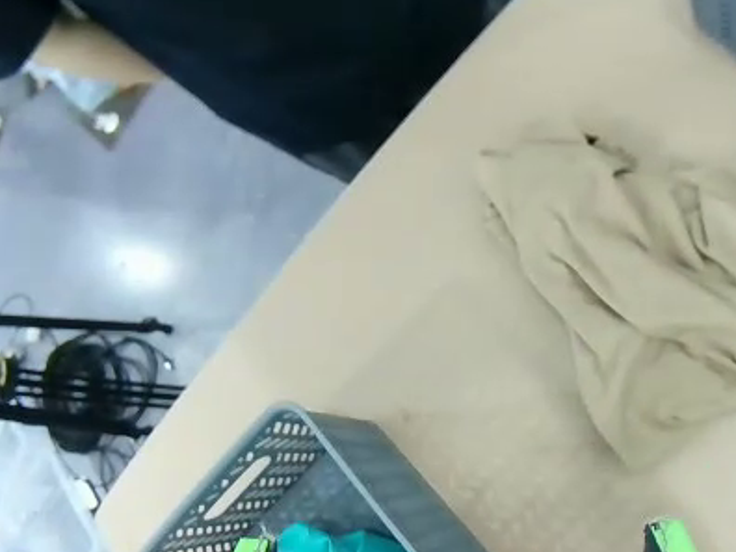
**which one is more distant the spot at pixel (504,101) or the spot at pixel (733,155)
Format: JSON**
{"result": "spot at pixel (504,101)"}

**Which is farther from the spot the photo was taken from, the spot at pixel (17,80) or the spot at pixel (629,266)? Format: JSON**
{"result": "spot at pixel (17,80)"}

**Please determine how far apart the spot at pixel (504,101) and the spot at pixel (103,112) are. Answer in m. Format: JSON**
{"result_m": 1.83}

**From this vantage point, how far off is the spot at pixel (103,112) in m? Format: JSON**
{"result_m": 2.07}

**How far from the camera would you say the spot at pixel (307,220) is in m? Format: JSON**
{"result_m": 1.67}

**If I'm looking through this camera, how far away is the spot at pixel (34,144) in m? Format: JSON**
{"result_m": 2.32}

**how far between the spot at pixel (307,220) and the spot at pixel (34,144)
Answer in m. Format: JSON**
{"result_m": 1.33}

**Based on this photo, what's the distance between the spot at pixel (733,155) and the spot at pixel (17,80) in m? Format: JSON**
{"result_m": 2.75}

